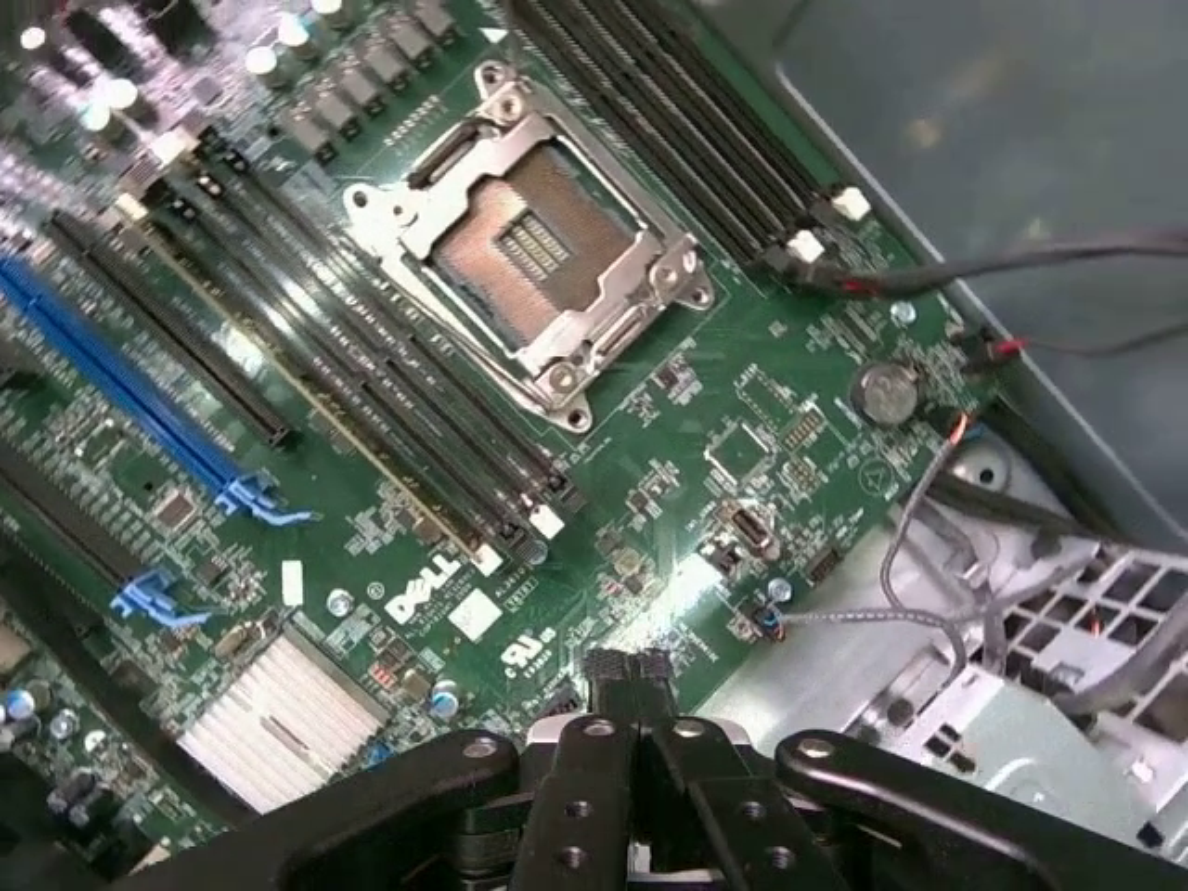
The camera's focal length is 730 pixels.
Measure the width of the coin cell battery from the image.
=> about 2.3 cm
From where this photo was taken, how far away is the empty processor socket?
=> about 22.7 cm
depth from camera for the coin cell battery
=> about 24.0 cm
